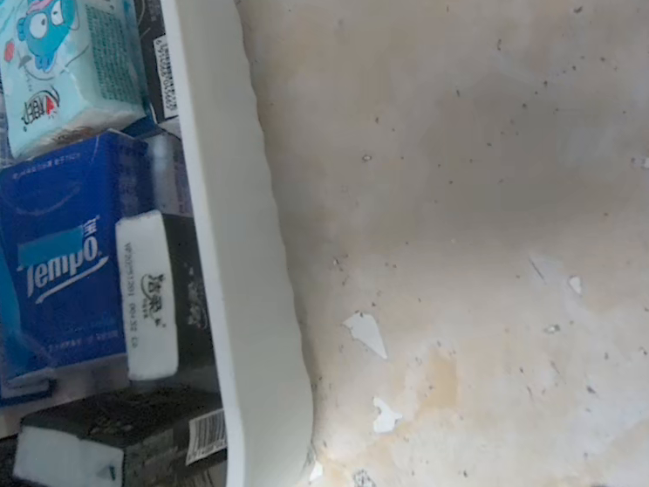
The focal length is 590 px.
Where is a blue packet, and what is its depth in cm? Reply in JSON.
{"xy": [68, 192], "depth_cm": 20.5}
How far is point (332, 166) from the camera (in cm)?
23.5
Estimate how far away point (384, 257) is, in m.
0.22
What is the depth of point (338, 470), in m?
0.22
